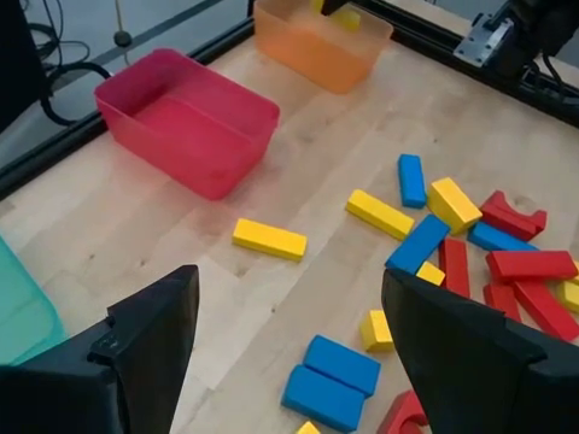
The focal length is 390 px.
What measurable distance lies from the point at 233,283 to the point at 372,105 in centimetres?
35.5

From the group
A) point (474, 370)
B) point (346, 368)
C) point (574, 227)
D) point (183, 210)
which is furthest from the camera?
point (574, 227)

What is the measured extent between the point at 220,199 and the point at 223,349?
0.167 m

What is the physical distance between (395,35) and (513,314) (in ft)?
1.662

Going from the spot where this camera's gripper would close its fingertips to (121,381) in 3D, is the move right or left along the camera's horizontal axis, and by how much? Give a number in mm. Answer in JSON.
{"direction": "left", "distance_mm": 26}

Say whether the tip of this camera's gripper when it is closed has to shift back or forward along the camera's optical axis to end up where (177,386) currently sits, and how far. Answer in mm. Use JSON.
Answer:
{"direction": "back", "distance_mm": 24}

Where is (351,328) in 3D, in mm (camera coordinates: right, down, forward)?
(59, 108, 385)

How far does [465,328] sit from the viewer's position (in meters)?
0.074

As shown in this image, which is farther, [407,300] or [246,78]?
[246,78]

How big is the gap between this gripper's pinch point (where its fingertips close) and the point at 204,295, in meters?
0.282

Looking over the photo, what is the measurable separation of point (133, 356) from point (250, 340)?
310mm

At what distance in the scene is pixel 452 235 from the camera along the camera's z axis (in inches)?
18.61

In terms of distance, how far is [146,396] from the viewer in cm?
6.8

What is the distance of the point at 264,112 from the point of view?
1.519ft

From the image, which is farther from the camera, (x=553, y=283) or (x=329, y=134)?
(x=329, y=134)

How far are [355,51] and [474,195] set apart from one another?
273 mm

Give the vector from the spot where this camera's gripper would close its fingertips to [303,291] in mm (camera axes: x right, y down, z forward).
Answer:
(13, 55, 288)

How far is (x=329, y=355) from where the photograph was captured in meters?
0.337

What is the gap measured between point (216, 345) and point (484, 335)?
1.024 ft

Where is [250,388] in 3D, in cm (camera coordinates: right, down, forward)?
(-3.4, 14.9, 33.5)

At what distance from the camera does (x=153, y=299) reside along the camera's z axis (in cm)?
8.0

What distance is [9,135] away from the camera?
1424 millimetres

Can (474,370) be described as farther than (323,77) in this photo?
No

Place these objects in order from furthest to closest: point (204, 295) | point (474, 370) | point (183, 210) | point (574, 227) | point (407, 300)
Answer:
point (574, 227)
point (183, 210)
point (204, 295)
point (407, 300)
point (474, 370)

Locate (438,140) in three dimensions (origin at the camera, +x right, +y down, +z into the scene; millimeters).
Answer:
(207, -108, 571)

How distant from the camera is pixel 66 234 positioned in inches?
14.98

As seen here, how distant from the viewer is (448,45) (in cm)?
70.5
